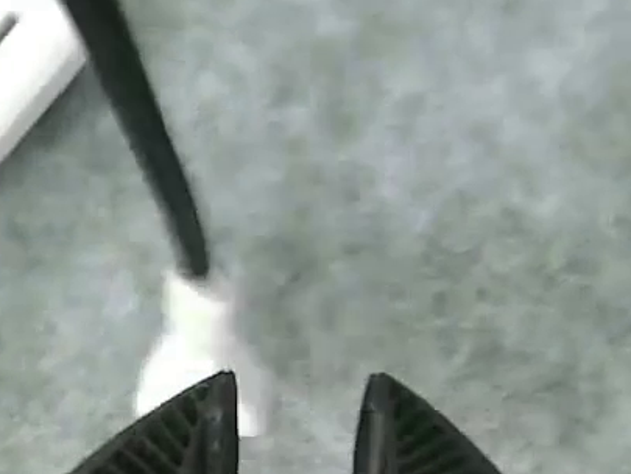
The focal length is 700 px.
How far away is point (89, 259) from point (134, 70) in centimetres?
3.8

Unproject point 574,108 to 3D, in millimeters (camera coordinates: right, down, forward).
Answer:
(47, -23, 131)

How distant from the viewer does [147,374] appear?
146 millimetres

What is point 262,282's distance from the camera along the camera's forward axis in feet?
0.460

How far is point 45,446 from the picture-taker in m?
0.151

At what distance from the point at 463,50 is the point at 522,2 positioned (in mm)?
12

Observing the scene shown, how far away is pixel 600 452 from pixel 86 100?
130 mm

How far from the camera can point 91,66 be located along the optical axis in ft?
0.415

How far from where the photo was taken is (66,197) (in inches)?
5.26

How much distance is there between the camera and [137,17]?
12.4 centimetres

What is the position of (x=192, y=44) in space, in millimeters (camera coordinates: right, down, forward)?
(-22, -34, 125)

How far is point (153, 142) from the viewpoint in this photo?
131 mm

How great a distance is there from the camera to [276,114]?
0.130m

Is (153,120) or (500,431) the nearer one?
(153,120)

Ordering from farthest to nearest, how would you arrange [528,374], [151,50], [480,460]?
1. [528,374]
2. [151,50]
3. [480,460]

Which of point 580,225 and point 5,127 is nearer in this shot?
point 5,127

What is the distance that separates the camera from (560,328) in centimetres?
14.5

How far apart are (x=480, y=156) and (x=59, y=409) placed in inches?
3.99

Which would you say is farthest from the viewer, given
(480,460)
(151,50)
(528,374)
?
(528,374)

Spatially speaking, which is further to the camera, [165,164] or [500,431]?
[500,431]

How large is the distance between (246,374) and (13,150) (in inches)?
2.49

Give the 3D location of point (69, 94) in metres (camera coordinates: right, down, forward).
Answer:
(-0.044, -0.026, 0.128)

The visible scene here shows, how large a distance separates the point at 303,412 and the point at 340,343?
0.72 inches
